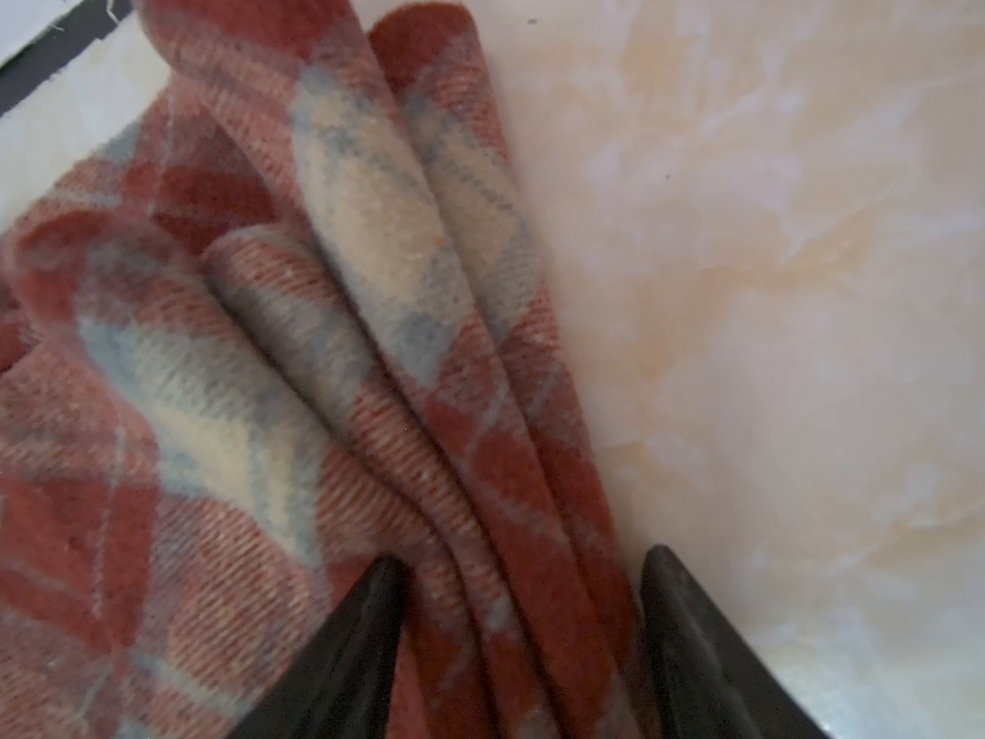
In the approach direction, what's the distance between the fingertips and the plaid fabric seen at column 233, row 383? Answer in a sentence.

Along the gripper's pointing direction, the plaid fabric lies ahead of the fingertips by 1.0 centimetres.

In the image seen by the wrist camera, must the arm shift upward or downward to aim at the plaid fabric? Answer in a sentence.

In the wrist camera frame, the gripper points at the plaid fabric by going up.

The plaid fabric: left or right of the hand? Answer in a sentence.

The plaid fabric is positioned to the gripper's left.

